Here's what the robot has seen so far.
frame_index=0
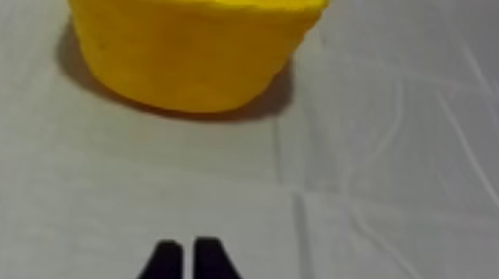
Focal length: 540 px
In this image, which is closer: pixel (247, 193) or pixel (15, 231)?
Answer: pixel (15, 231)
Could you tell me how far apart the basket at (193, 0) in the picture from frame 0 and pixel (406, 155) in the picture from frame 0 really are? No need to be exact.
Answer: 22 centimetres
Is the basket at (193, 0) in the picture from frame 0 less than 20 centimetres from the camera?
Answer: no
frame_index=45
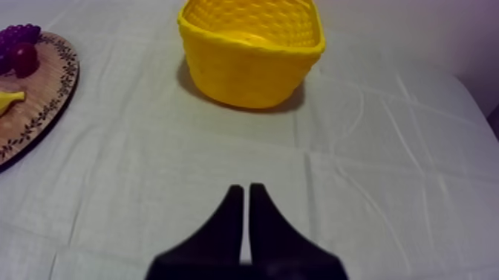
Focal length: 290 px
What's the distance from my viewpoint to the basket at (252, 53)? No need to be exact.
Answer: 29 centimetres
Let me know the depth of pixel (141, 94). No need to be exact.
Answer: 35 centimetres
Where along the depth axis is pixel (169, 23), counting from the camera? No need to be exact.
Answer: 47 centimetres
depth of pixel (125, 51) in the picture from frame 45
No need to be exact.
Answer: 40 centimetres
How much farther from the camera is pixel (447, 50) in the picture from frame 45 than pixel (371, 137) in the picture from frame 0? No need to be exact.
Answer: 22 centimetres
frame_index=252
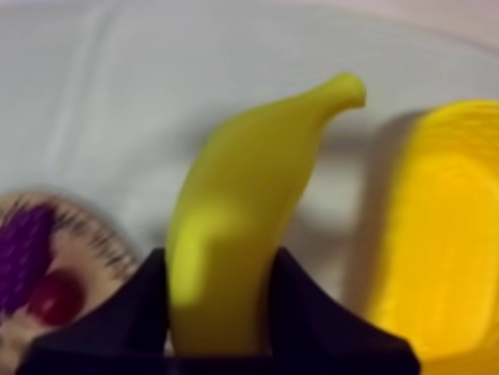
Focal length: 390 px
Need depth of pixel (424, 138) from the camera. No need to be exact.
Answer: 28 centimetres
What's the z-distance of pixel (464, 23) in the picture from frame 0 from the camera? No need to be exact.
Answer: 63 centimetres
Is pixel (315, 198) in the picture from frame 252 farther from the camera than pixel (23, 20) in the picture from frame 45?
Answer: no
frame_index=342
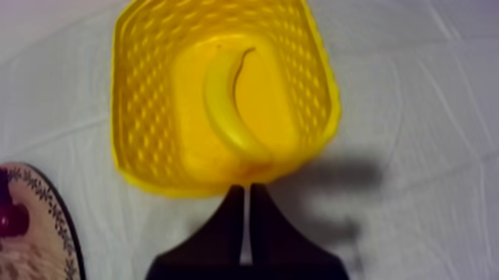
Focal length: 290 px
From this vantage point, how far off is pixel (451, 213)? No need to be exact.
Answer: 27 centimetres
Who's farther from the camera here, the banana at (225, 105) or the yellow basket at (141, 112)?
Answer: the banana
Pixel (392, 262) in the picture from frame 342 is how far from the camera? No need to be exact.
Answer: 26 centimetres
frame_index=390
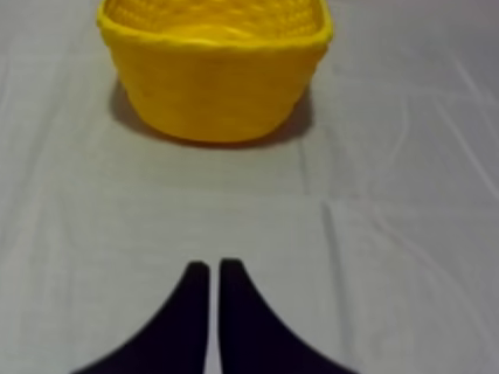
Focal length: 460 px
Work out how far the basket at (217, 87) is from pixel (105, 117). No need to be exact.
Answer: 12 centimetres
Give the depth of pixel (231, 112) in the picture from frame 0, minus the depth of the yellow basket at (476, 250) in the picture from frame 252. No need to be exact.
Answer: 9 centimetres
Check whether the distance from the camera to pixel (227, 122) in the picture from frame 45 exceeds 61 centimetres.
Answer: no
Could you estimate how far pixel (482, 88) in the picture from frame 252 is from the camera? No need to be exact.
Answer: 33 centimetres
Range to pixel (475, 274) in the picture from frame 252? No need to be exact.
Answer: 30 centimetres
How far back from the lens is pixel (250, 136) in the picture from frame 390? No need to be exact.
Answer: 37 centimetres
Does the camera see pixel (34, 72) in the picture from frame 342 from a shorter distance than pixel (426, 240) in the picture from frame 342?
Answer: no
